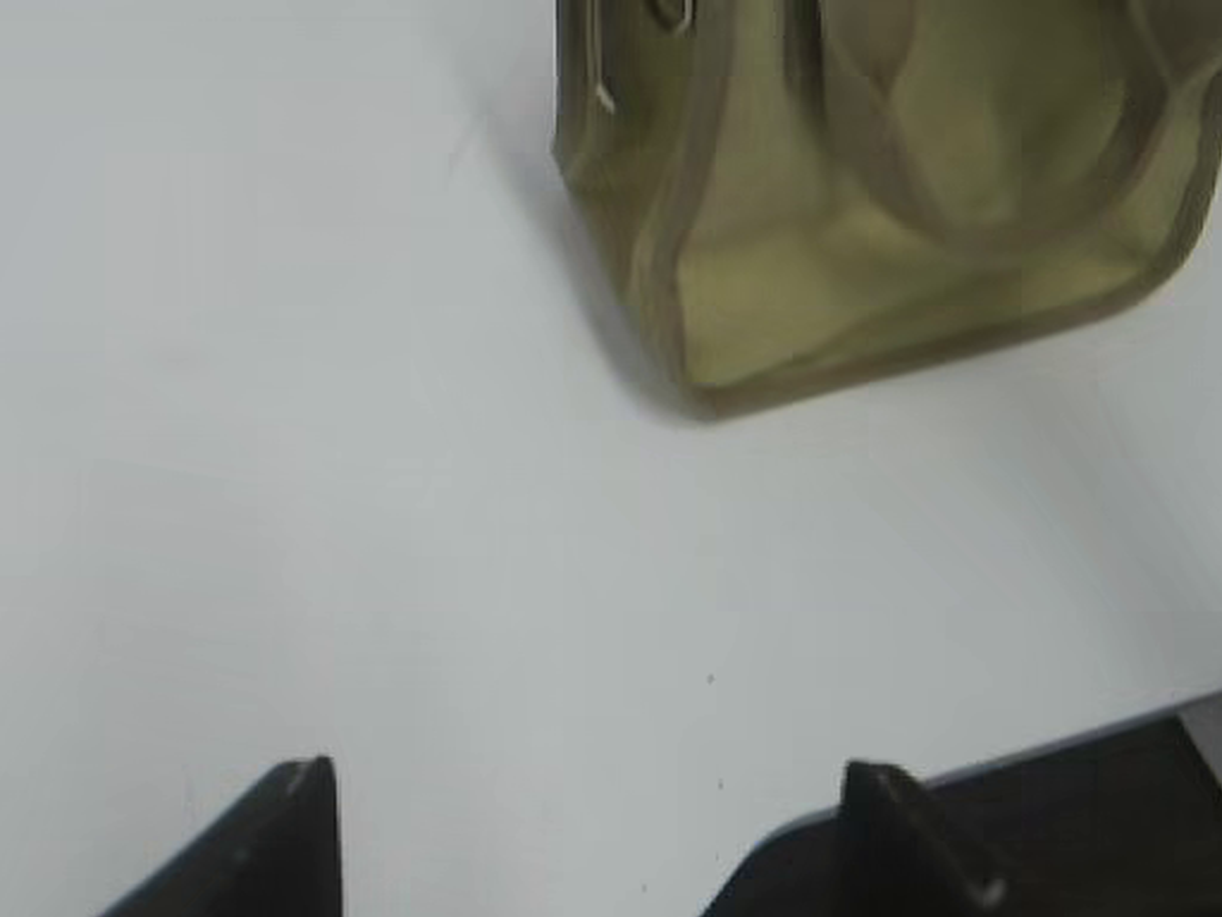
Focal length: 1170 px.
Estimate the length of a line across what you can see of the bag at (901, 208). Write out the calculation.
True size ~ 24.6 cm
Edge pixels: (574, 208), (1208, 208)
Size in the image = 1208 - 574 = 634 px
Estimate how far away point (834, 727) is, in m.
0.392
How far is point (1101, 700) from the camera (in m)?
0.402
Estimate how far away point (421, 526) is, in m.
0.422
